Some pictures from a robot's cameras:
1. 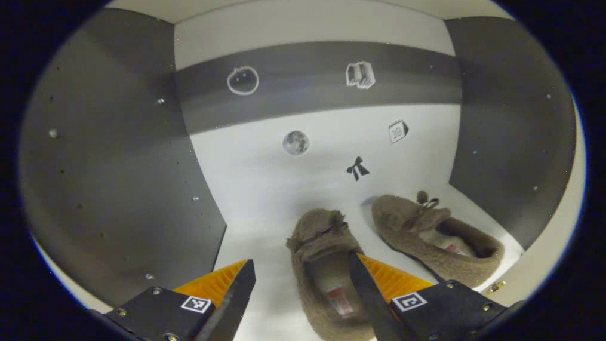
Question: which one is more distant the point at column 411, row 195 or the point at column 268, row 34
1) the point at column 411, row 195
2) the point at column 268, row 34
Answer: 1

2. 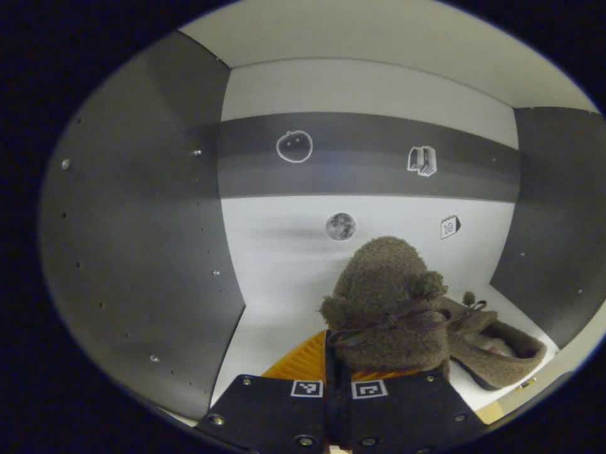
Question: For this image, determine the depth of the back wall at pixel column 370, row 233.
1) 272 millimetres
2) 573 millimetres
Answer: 1

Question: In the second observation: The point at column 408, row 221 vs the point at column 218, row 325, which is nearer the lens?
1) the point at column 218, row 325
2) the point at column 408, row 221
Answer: 1

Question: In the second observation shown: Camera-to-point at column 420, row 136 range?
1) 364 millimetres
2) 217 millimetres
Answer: 2

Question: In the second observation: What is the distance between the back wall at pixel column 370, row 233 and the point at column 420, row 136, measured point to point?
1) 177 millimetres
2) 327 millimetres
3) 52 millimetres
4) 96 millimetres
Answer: 1

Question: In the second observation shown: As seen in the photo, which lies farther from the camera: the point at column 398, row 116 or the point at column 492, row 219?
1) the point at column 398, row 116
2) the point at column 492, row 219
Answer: 2

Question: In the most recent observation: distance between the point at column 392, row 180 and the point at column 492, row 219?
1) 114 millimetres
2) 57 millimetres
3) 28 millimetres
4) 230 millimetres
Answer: 4

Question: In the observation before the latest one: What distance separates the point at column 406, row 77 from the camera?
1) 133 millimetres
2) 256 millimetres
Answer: 2

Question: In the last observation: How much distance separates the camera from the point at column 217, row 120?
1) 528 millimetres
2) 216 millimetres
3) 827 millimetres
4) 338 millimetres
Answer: 2

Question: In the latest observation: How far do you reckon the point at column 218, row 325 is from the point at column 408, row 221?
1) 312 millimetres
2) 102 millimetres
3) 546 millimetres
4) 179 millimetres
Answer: 1

